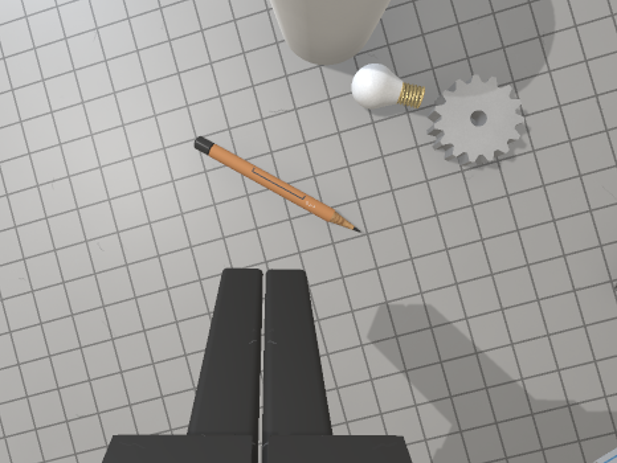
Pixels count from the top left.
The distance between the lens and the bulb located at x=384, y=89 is 21 cm.
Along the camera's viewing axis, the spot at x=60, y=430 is 23 cm out.
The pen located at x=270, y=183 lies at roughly 22 cm from the camera.
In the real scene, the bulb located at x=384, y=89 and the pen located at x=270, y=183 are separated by 8 cm, point to point.
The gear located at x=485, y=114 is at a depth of 22 cm.
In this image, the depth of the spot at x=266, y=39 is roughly 23 cm.
